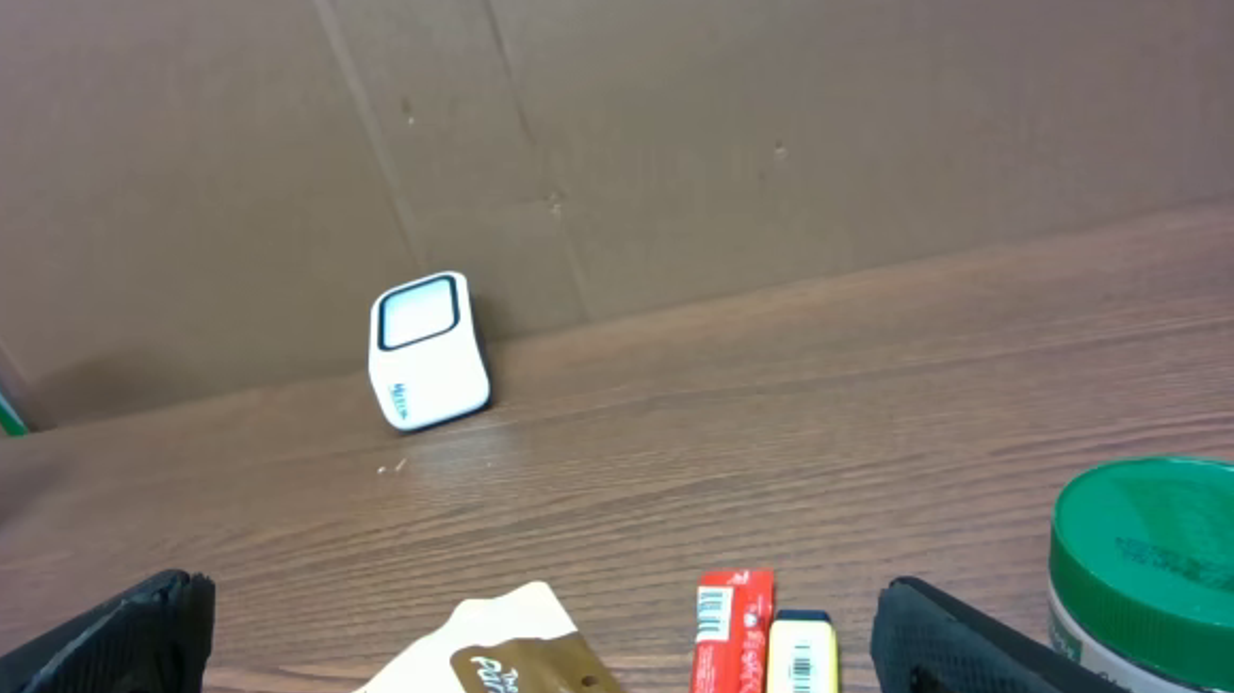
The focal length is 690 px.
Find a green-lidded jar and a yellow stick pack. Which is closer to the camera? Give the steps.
Green-lidded jar: pixel (1149, 583), depth ≈ 17.3 cm
Yellow stick pack: pixel (800, 679), depth ≈ 25.6 cm
Depths: 17.3 < 25.6
Answer: green-lidded jar
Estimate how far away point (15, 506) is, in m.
0.697
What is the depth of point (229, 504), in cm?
55.4
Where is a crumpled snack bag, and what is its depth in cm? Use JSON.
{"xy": [510, 689], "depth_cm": 28.4}
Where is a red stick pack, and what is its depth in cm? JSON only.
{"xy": [729, 653], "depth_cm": 27.9}
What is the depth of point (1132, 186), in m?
0.494
